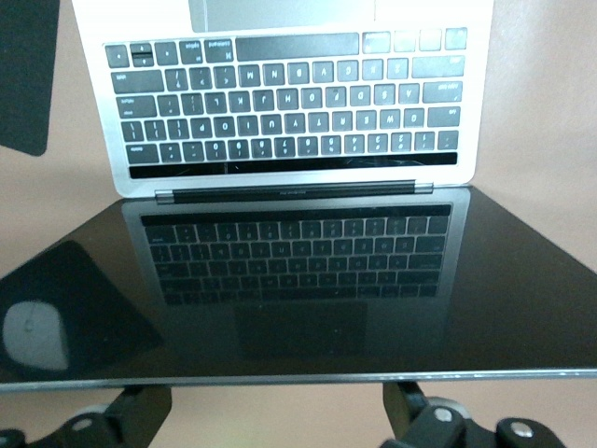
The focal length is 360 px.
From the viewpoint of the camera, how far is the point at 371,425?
40.2 cm

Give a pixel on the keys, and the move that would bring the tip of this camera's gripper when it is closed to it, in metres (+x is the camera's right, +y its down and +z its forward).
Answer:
(290, 112), offset (0.002, -0.154, 0.121)

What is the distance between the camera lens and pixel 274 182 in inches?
12.02

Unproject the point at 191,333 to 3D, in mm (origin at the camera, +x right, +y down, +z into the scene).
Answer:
(-45, 44, 148)

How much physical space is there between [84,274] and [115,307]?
4.4cm

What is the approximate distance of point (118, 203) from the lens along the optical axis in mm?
303

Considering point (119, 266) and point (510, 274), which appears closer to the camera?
point (510, 274)

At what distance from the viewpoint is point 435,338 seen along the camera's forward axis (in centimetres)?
13.9

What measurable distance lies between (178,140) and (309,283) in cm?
18.4

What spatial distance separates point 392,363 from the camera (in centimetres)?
12.9

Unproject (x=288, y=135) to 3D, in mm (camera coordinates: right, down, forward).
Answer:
(-10, -74, 292)

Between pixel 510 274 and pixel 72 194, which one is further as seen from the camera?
pixel 72 194

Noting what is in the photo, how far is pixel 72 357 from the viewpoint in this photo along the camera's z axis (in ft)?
0.45

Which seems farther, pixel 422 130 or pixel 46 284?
pixel 422 130

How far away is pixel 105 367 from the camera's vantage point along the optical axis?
0.434 ft

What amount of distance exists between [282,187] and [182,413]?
0.28m

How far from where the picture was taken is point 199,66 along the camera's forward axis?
0.903 feet

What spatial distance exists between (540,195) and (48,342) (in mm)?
360
